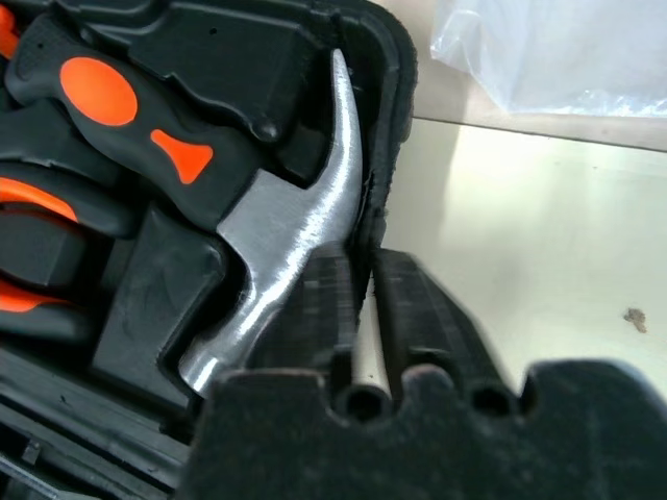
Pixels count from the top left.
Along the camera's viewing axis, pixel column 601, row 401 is 5.5 centimetres out.
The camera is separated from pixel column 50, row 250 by 12.7 centimetres.
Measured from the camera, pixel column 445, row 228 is 15.3 centimetres away.
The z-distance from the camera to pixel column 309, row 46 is 13.7 centimetres.
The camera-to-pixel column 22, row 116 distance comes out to 13.8 centimetres.
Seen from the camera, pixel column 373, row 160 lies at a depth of 12.5 centimetres.
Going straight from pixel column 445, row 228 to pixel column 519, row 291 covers 3.4 centimetres.
